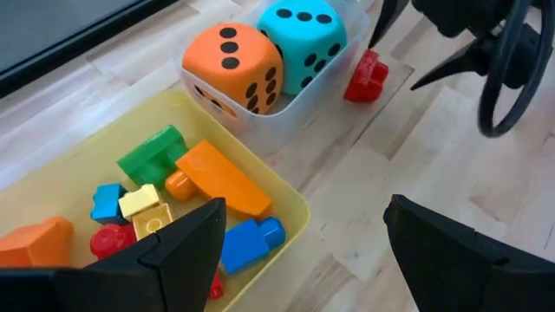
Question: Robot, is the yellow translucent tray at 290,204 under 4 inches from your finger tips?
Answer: No.

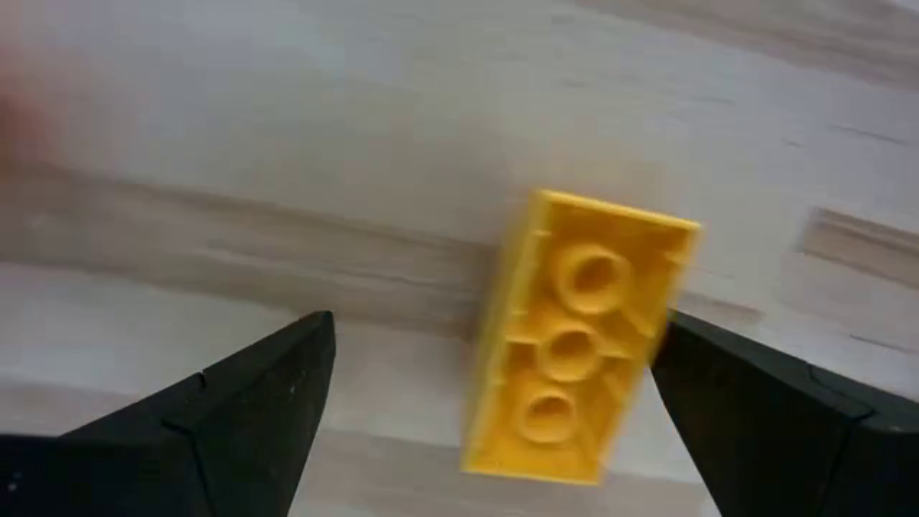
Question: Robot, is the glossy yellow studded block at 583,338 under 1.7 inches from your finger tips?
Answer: Yes.

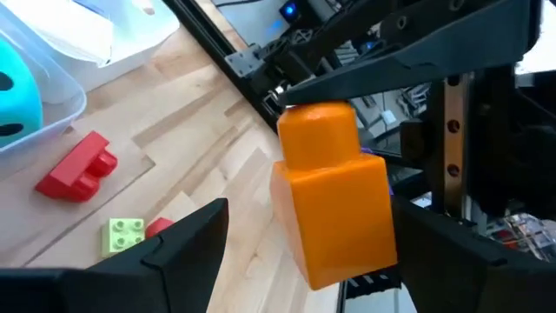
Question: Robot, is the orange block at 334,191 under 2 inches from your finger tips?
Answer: Yes.

